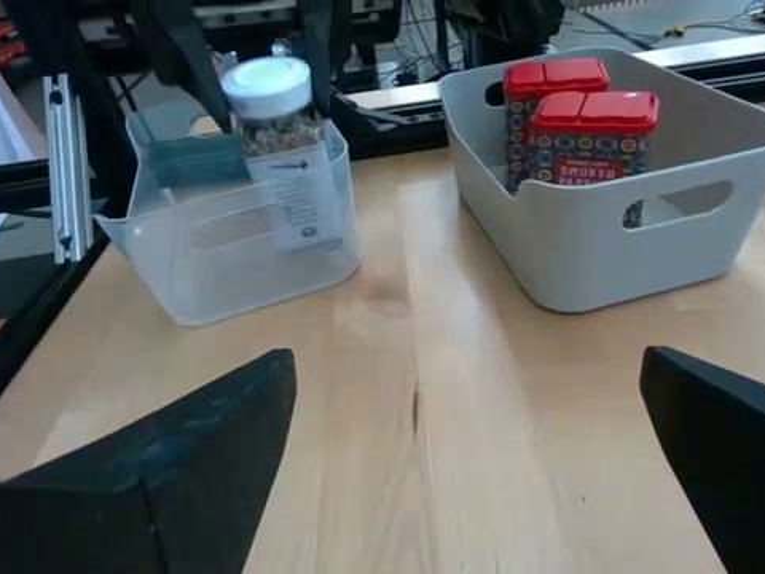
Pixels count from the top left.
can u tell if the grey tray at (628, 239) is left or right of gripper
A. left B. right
B.
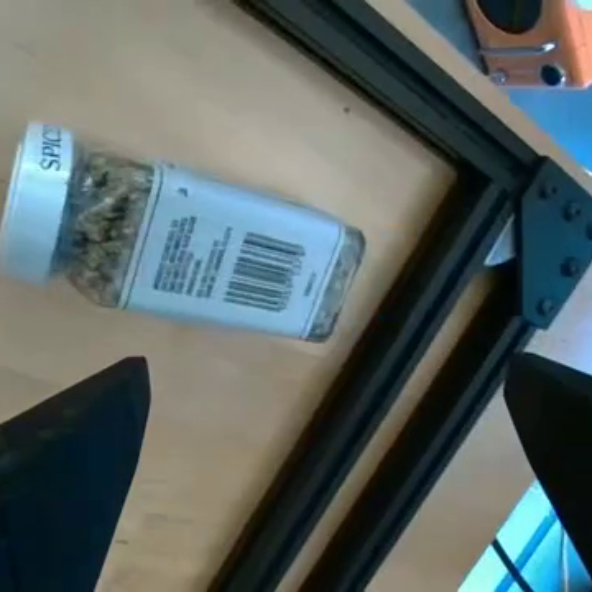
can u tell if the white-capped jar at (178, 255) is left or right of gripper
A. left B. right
A.
